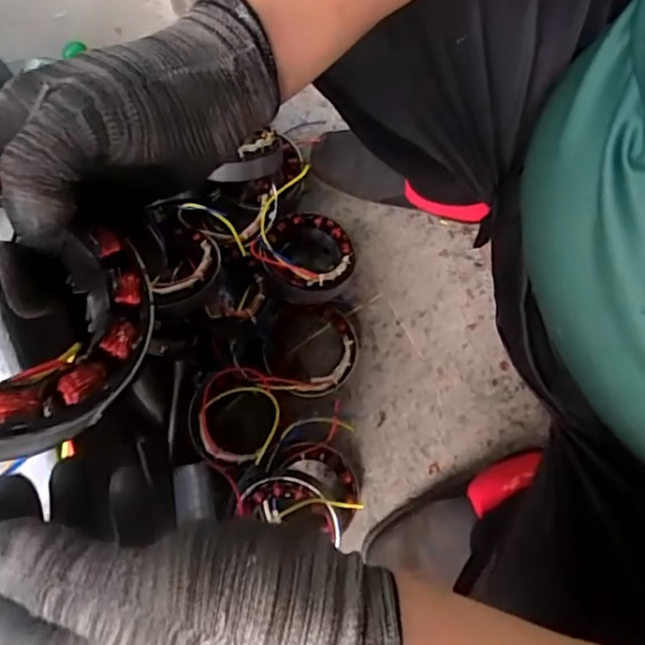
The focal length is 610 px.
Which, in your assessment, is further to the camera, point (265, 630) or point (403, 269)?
point (403, 269)

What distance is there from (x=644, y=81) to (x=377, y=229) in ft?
1.804

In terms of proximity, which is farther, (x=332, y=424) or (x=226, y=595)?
(x=332, y=424)

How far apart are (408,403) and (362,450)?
0.083m

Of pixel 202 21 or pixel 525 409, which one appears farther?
pixel 525 409

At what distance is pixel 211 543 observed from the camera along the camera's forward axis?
0.226 m

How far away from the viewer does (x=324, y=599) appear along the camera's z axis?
22.8 cm

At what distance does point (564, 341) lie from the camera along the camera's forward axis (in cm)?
36.1

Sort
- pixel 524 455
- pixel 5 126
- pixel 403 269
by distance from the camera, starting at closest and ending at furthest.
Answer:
pixel 5 126 → pixel 524 455 → pixel 403 269

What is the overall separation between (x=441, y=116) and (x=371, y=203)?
1.129 ft

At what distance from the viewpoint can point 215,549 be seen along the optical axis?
0.736 ft

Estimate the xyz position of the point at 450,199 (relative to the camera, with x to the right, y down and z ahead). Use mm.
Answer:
(161, -156, 760)

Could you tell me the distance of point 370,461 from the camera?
794 millimetres

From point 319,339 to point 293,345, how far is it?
0.036 meters

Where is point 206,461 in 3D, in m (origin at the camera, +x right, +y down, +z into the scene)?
(-0.133, 0.155, 0.716)

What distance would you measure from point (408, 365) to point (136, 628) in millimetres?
632

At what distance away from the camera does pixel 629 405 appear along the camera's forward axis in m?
0.331

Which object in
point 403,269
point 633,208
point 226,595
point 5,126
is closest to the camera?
point 226,595

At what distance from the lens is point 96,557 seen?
0.215m

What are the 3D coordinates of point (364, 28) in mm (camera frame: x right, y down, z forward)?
(24, -165, 327)

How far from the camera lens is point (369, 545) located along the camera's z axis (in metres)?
0.761

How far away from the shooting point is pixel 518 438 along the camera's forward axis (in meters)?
0.806

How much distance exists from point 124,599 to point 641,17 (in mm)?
351
